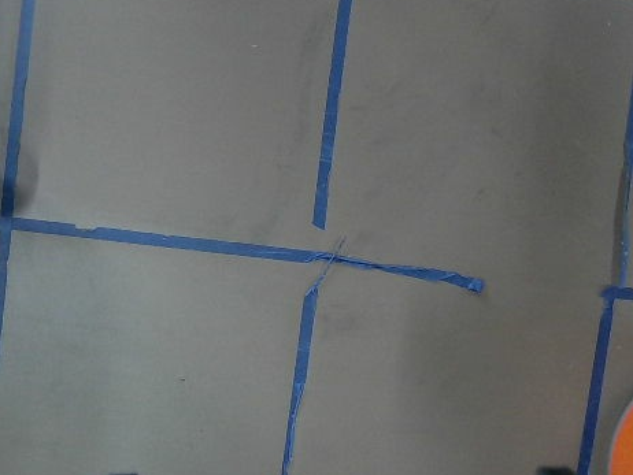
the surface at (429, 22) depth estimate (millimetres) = 502
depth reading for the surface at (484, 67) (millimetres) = 505
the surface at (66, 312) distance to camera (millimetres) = 492
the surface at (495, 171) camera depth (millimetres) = 508
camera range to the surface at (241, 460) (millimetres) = 502
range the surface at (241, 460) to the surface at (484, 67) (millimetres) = 364
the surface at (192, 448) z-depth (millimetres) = 499
